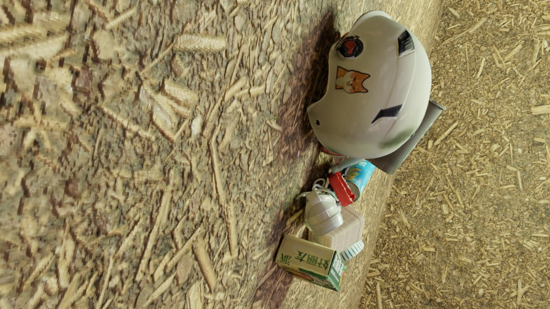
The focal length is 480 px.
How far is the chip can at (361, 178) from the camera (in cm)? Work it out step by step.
Opposite edges: (373, 164), (354, 200)
Actual span across the view ≈ 11.8 cm
Span in pixels = sqrt((373 - 354)^2 + (200 - 164)^2) = 41 px
Depth = focal length * actual span / span in pixels = 480 * 11.8 / 41 = 138.1 cm
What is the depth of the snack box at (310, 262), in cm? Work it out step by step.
Opposite edges: (277, 250), (343, 272)
Actual span across the view ≈ 15.0 cm
Span in pixels = sqrt((343 - 277)^2 + (272 - 250)^2) = 70 px
Depth = focal length * actual span / span in pixels = 480 * 15.0 / 70 = 102.9 cm
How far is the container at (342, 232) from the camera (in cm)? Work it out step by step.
Opposite edges: (321, 245), (361, 214)
Actual span across the view ≈ 12.2 cm
Span in pixels = sqrt((361 - 321)^2 + (245 - 214)^2) = 51 px
Depth = focal length * actual span / span in pixels = 480 * 12.2 / 51 = 114.8 cm
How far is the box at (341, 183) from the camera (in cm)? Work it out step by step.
Opposite edges: (352, 158), (342, 205)
Actual span across the view ≈ 11.1 cm
Span in pixels = sqrt((352 - 342)^2 + (205 - 158)^2) = 48 px
Depth = focal length * actual span / span in pixels = 480 * 11.1 / 48 = 111.0 cm
